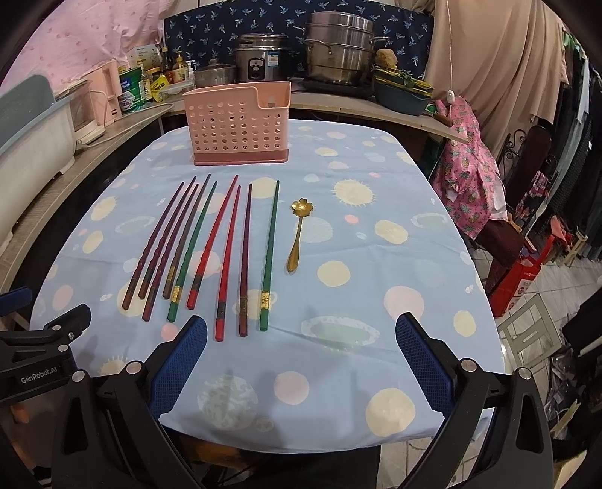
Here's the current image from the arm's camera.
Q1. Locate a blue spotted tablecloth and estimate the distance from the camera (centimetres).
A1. [376, 286], 24.0 cm

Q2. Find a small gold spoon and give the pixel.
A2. [299, 233]

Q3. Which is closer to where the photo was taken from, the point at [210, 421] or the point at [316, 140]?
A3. the point at [210, 421]

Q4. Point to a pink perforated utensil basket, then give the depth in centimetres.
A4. [241, 124], 34.1 cm

